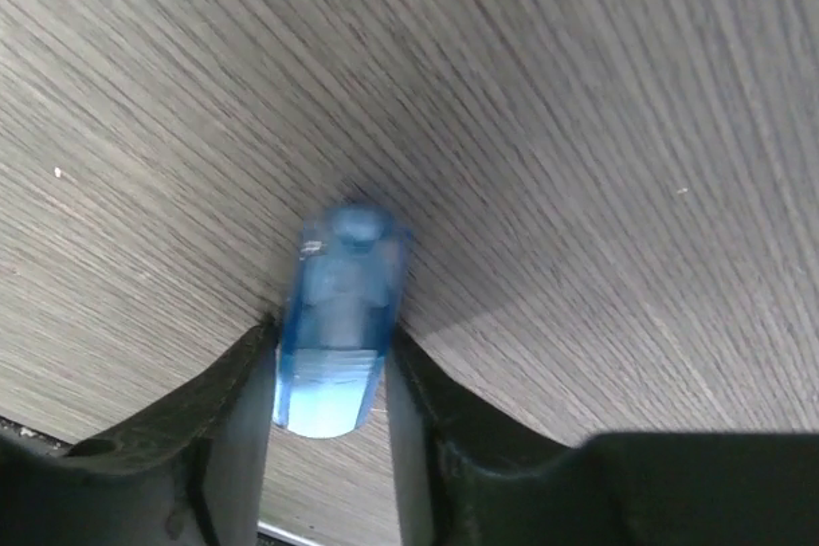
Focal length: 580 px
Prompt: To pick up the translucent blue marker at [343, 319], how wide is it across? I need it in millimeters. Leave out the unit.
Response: 25

